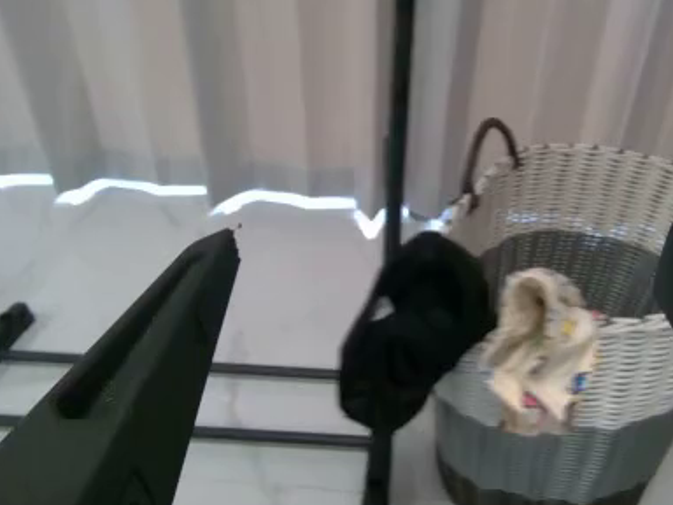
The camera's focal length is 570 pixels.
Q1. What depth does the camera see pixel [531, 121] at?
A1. 1415 mm

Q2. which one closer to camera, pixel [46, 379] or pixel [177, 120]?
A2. pixel [46, 379]

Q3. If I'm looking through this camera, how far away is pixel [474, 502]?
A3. 730 mm

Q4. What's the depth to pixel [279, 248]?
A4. 1364 mm

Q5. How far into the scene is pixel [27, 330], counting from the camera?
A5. 1129 mm

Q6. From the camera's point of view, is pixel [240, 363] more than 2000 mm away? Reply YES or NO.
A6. NO

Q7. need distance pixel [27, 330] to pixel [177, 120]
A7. 697 mm

